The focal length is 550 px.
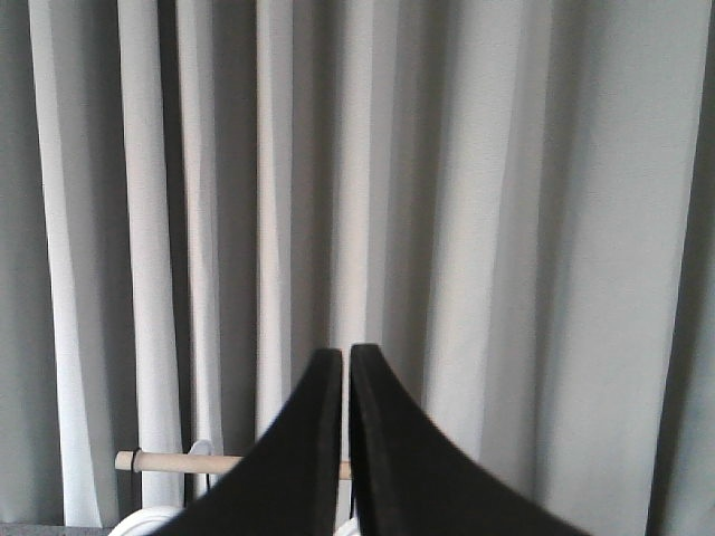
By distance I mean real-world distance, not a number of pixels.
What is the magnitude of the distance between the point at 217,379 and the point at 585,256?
1.296 ft

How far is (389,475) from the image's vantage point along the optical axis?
6.9 centimetres

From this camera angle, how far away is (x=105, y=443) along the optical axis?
59.5cm

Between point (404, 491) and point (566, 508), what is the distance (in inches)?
25.25

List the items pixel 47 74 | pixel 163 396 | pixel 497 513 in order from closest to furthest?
pixel 497 513 < pixel 47 74 < pixel 163 396

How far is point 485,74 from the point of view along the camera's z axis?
500mm

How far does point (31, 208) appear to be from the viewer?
58.1 centimetres

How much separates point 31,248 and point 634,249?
618 millimetres

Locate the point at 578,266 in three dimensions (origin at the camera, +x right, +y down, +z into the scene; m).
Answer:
(0.223, 0.023, 0.557)

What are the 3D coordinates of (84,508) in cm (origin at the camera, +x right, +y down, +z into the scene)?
(-29.6, 28.7, 59.6)

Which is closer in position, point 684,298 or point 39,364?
point 684,298

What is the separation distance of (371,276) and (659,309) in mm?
287

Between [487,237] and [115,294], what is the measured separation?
386 millimetres

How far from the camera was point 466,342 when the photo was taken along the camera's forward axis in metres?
0.549

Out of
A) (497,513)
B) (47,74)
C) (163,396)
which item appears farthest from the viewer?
(163,396)

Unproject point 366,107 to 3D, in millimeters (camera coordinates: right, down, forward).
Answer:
(8, -127, 512)

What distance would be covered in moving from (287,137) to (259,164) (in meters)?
0.037

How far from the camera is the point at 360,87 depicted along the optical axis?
50.8 cm

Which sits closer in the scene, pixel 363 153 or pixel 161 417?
pixel 363 153

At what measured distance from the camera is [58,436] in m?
0.626

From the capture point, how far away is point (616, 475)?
58.5cm

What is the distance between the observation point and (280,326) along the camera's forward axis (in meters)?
0.540

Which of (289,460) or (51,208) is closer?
(289,460)
